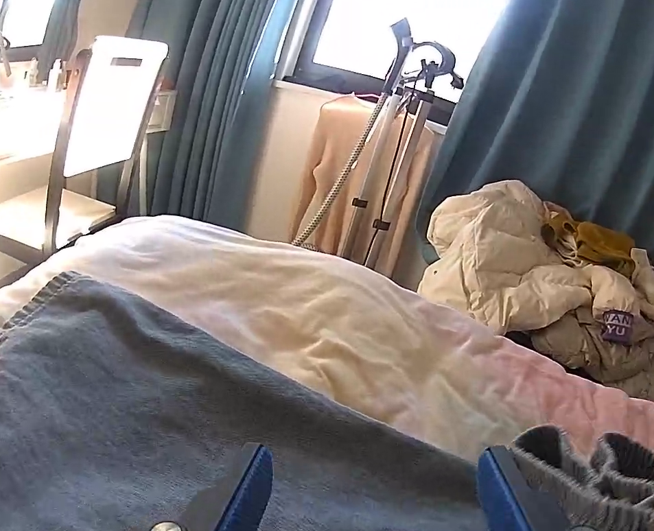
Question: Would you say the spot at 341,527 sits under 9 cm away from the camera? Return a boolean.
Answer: false

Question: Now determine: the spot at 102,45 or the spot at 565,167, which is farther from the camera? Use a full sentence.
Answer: Of the spot at 102,45 and the spot at 565,167, the more distant from the viewpoint is the spot at 565,167.

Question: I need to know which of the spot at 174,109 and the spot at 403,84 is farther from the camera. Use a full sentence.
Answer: Comparing how far the spot at 174,109 and the spot at 403,84 are from the camera, the farther is the spot at 174,109.

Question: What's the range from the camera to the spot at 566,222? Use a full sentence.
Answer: The z-distance from the camera to the spot at 566,222 is 103.7 cm.

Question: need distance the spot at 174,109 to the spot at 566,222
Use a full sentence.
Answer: A string stretched from the spot at 174,109 to the spot at 566,222 would measure 141.3 cm.

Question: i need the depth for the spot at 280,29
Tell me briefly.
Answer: The spot at 280,29 is at a depth of 136.0 cm.

